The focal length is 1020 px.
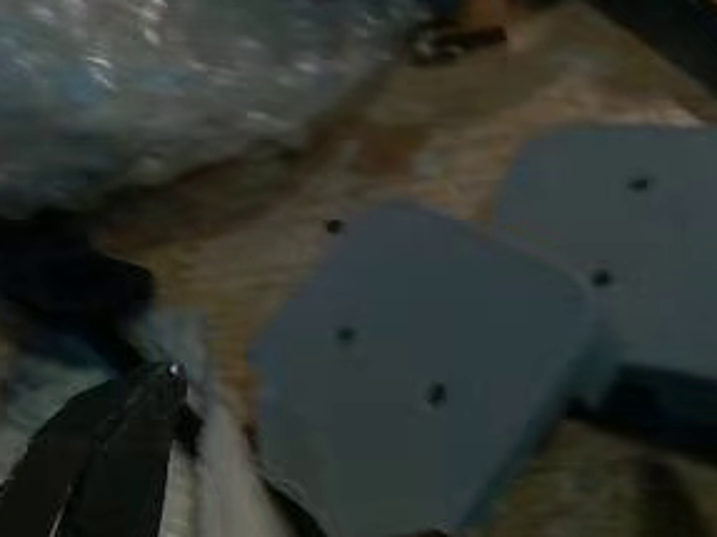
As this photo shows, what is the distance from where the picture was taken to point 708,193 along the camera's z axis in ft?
0.484

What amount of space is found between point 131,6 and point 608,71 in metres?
0.088

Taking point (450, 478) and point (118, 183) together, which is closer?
point (450, 478)

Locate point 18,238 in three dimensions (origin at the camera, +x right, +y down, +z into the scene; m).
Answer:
(-0.055, -0.005, 0.168)

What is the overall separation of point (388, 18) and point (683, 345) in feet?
0.271

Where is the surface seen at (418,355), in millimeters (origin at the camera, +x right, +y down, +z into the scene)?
(8, 12, 139)

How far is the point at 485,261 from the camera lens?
0.143 metres

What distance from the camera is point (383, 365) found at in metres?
0.141

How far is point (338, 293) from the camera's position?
0.499 ft

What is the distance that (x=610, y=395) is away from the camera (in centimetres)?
14.3

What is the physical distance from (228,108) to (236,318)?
3.4cm

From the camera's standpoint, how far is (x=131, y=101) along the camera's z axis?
15.9 centimetres

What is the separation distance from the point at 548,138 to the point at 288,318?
0.052 meters

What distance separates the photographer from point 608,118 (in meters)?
0.183

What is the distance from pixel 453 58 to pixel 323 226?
1.96 inches

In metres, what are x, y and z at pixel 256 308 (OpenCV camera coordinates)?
(-0.016, 0.006, 0.166)

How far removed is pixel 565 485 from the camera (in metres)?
0.142

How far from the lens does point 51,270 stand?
0.164 meters

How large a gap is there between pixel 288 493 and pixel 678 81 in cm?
10.8
